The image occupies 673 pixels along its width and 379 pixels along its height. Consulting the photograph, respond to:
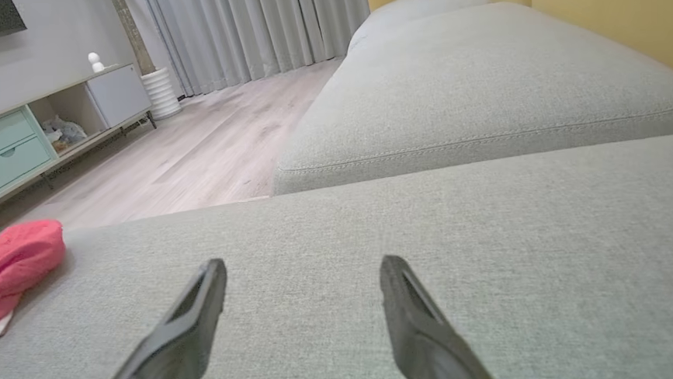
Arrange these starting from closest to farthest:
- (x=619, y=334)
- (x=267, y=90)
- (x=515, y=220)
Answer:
1. (x=619, y=334)
2. (x=515, y=220)
3. (x=267, y=90)

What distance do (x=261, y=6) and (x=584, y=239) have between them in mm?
3682

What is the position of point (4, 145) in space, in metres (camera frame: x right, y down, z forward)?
(-1.651, -0.230, 1.764)

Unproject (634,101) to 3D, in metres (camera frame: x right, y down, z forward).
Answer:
(0.326, -0.095, 0.460)

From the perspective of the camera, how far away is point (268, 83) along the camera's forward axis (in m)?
3.268

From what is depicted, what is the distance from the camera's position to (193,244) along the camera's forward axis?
310mm

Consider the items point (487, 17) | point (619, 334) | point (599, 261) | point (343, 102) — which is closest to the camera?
point (619, 334)

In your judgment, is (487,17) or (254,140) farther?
(254,140)

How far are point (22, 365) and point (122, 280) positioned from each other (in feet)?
0.282

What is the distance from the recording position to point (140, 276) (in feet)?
0.923

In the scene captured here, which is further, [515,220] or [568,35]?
[568,35]

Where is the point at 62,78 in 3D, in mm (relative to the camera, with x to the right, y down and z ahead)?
(-1861, -766, 2515)

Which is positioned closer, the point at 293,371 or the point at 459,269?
the point at 293,371

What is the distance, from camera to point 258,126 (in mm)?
2153

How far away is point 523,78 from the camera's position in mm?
543

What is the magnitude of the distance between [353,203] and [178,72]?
395.8cm

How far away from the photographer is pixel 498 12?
3.563ft

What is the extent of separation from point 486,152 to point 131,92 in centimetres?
280.4

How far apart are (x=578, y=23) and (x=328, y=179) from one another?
0.745 meters

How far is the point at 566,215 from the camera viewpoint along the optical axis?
9.15 inches

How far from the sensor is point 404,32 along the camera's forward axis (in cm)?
116.4

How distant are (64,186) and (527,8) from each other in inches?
92.78

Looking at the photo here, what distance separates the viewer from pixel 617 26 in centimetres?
74.1
